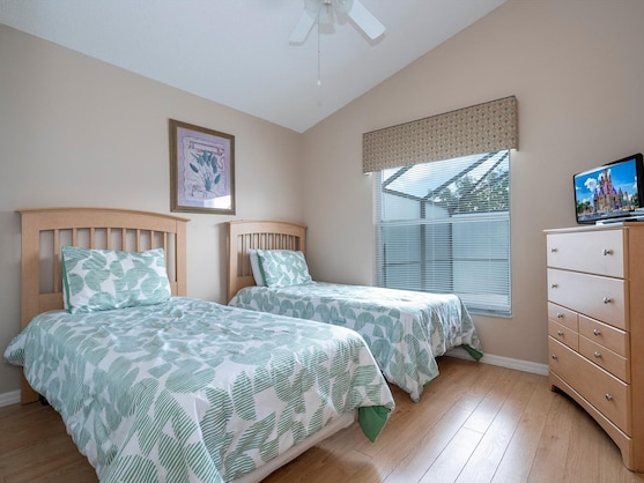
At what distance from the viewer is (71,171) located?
7.82ft

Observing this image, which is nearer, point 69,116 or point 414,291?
point 69,116

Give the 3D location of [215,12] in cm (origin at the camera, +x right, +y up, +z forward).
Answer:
(-70, 152, 230)

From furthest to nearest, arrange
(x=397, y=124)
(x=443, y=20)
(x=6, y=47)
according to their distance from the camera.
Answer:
(x=397, y=124)
(x=443, y=20)
(x=6, y=47)

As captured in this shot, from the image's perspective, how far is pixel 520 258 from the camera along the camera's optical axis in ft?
8.71

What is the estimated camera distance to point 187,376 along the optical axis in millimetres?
1165

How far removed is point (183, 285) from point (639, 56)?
3597mm

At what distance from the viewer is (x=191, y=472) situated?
971 millimetres

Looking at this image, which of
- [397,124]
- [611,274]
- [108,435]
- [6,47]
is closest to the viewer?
[108,435]

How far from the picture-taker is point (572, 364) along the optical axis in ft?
6.49

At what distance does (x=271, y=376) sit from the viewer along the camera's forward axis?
1272 millimetres

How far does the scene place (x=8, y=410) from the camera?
2095mm

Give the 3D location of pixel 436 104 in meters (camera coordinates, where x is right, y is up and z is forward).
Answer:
(1.01, 1.20, 3.02)

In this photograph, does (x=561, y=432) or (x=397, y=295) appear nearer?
(x=561, y=432)

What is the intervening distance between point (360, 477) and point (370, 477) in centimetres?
4

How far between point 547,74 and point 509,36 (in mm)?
452

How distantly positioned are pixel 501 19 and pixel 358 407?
3.03 m

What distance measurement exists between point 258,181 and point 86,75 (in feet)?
5.26

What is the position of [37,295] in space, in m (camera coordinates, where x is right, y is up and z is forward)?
(-1.79, -0.34, 2.20)

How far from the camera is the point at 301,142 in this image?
4.09 m

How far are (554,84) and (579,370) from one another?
77.0 inches

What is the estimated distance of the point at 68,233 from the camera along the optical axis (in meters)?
2.38

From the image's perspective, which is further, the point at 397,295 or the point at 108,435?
the point at 397,295
